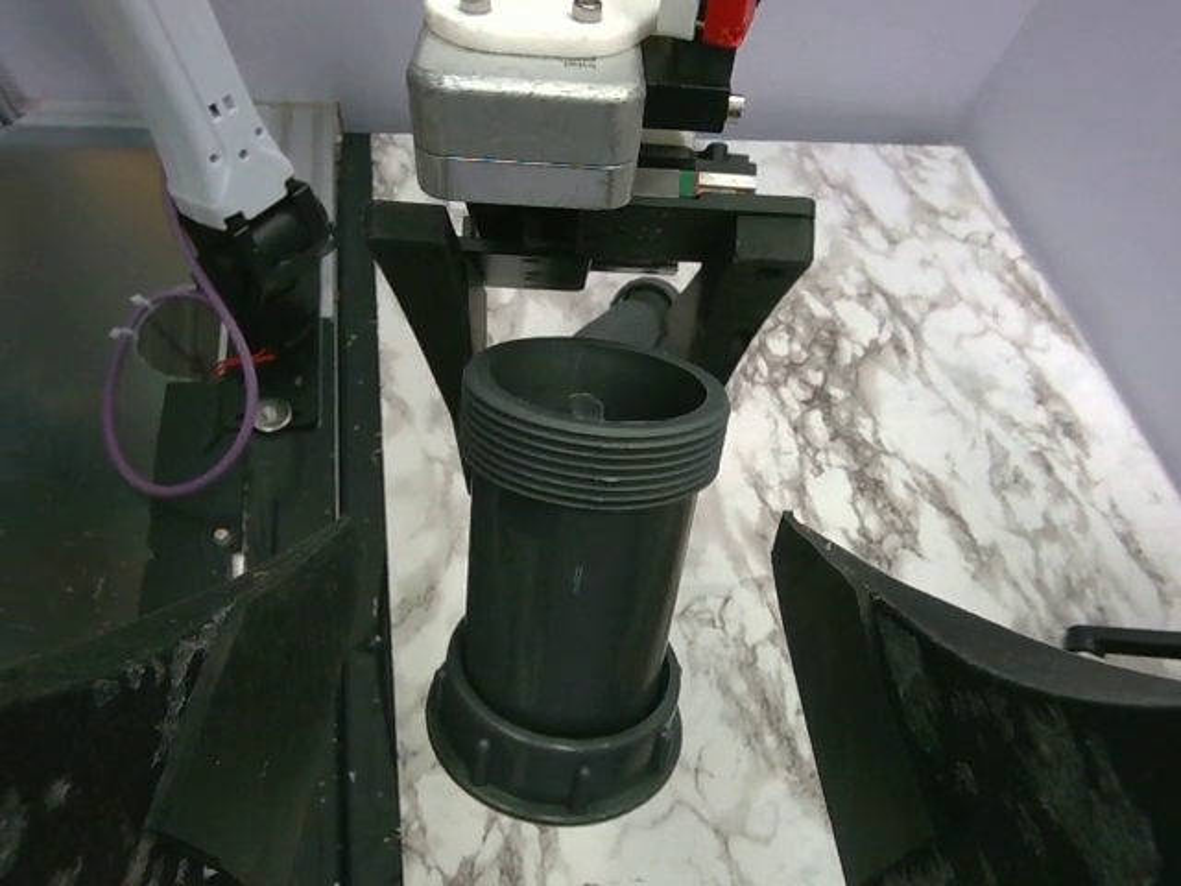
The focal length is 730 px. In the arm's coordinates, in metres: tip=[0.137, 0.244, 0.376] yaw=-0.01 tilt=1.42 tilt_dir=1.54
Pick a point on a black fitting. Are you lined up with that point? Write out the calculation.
Black fitting: pixel (576, 574)
Where the gripper would land, going straight down: (565, 542)
Offset right in the image ~ 0.002 m
Offset up in the image ~ -0.007 m
Image right, in the arm's axes = (cos(yaw), sin(yaw)) = (cos(-0.01), sin(-0.01)) = (1.000, -0.010)
Image up, in the arm's axes = (-sin(yaw), cos(yaw)) = (0.010, 1.000)
Move = offset right * image right + offset up * image up = 0.002 * (1.000, -0.010) + (-0.007) * (0.010, 1.000) = (0.002, -0.007) m
New position = tip + move = (0.137, 0.244) + (0.002, -0.007) = (0.139, 0.237) m
Distance to move = sqrt(0.002**2 + (-0.007)**2) = 0.007 m
Lined up (within 0.02 m)? 0.007 < 0.02, so yes
